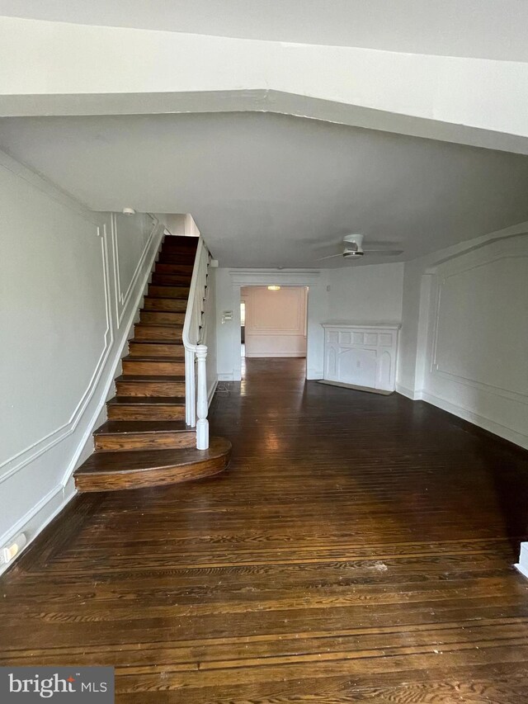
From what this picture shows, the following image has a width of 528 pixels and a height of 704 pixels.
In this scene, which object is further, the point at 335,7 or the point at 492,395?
the point at 492,395

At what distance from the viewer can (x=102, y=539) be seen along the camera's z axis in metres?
1.84

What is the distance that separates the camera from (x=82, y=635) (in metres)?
1.27

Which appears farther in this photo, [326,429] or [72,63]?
[326,429]

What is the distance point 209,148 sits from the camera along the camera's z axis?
62.9 inches

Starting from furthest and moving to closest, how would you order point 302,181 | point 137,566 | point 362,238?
point 362,238 > point 302,181 > point 137,566

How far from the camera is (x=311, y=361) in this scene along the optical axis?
639 centimetres

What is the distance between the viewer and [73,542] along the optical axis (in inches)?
71.0

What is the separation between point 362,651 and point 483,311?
12.7 feet

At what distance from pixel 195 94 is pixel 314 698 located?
2.19 metres

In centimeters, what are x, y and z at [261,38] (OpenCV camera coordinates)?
(-1, -104, 98)

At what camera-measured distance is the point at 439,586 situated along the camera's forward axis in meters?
1.54

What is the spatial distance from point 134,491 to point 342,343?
4.67 m

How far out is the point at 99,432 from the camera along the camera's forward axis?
102 inches

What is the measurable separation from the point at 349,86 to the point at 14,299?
76.2 inches

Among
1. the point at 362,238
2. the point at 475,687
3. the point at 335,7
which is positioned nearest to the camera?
the point at 335,7

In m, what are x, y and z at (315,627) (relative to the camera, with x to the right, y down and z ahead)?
(0.23, 1.23, 1.32)

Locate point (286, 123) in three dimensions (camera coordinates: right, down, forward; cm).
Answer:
(11, -108, 140)

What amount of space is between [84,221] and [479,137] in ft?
8.64

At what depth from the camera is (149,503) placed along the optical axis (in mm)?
2193

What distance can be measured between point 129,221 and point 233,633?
12.2ft

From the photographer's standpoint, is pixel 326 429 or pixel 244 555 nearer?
pixel 244 555

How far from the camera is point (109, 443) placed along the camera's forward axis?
2623 mm
